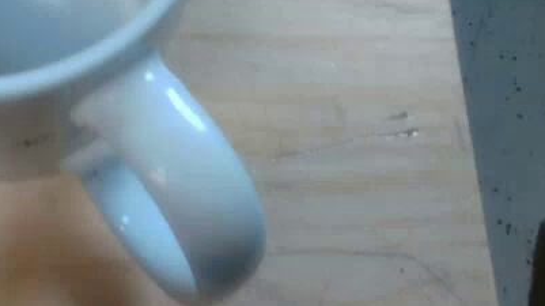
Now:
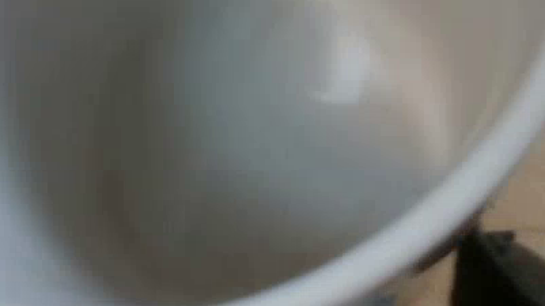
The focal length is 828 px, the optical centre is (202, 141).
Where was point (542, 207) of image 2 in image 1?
[188, 43]
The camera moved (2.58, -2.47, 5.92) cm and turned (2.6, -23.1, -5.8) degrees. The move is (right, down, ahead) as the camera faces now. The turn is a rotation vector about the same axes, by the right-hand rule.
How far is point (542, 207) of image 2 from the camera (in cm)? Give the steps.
In image 1: (188, 43)
Lens distortion: small
With the camera's turn undone = (188, 43) rotated by (-2.6, 23.1, 5.8) degrees = (547, 92)
Disparity in y = 92 - 207 = -115 px
Pixels from centre = 92 - 141 = -49 px
Depth = (focal length * move down - pixels from centre * move ahead) / disparity = (828 * (-2.47) - (-49) * 5.92) / (-115) = (-2045.16 - (-290.08)) / (-115) = -1755.08 / (-115) = 15.3 cm
